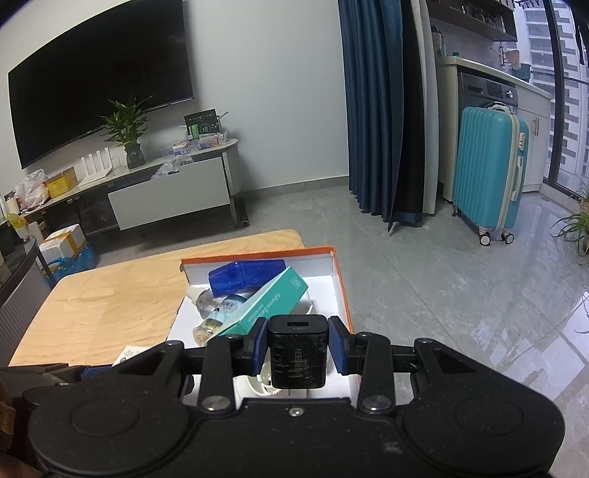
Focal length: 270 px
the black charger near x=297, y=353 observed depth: 120 millimeters
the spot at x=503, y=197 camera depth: 957 millimeters
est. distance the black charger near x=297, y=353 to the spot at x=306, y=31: 1775 millimeters
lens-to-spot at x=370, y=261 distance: 1096 millimeters
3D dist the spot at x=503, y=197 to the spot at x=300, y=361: 1283 millimeters
